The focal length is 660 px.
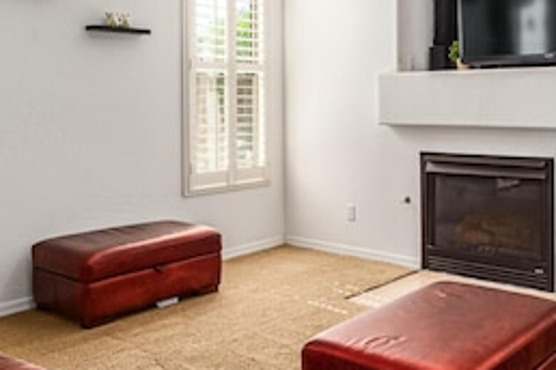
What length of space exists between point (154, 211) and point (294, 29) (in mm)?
1785

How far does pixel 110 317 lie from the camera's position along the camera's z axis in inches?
156

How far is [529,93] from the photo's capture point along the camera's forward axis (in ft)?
12.6

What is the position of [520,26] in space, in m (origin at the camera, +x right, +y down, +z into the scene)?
(1.53, -1.00, 3.90)

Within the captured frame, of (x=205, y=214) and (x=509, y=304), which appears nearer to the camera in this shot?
(x=509, y=304)

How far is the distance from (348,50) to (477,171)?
55.2 inches

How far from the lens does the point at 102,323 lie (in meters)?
3.91

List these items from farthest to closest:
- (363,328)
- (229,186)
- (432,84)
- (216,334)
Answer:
(229,186)
(432,84)
(216,334)
(363,328)

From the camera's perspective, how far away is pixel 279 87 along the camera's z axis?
5.45 meters

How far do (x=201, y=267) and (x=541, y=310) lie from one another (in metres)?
2.36

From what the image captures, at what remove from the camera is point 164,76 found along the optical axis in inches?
187

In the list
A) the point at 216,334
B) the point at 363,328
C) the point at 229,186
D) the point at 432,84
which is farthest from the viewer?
the point at 229,186

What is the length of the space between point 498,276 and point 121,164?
8.40ft

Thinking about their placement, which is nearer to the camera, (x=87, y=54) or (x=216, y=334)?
(x=216, y=334)

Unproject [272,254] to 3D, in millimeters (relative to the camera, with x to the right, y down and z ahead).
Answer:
(-5, 514, 5300)

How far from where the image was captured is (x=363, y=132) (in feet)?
16.2

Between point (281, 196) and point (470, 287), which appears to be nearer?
point (470, 287)

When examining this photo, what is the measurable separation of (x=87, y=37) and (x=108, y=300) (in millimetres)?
1635

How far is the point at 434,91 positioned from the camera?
4349 mm

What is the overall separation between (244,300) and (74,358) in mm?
1036

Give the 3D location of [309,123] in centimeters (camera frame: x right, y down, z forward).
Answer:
(27, -50, 533)

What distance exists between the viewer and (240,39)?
514cm

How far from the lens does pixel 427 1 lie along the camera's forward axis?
4705 millimetres
